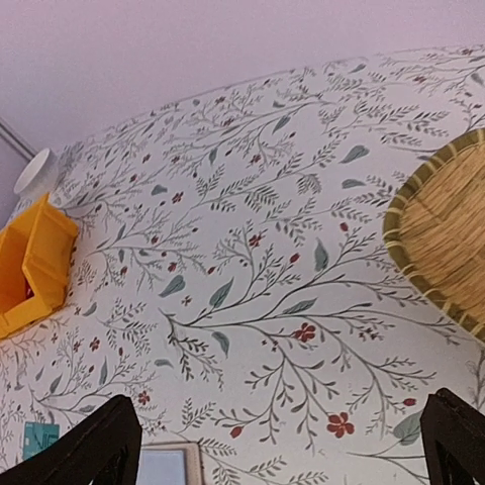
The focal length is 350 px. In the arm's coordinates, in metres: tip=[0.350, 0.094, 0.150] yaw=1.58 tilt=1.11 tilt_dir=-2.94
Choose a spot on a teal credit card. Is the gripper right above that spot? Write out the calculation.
Teal credit card: pixel (39, 434)
Going straight down, the gripper lands at: (362, 434)
Error right in the picture ≈ -0.369 m
Error up in the picture ≈ -0.018 m
Picture right, in the arm's axes = (cos(yaw), sin(yaw)) = (cos(1.58), sin(1.58)) = (-0.009, 1.000)
Picture up, in the arm's axes = (-sin(yaw), cos(yaw)) = (-1.000, -0.009)
Move = error right × picture right + error up × picture up = -0.369 × (-0.009, 1.000) + (-0.018) × (-1.000, -0.009) = (0.021, -0.369) m
New position = tip + move = (0.350, 0.094) + (0.021, -0.369) = (0.371, -0.275) m
Distance to move = √(0.021² + (-0.369)²) = 0.370 m
Lined up (within 0.02 m)? 0.370 ≥ 0.02, so no
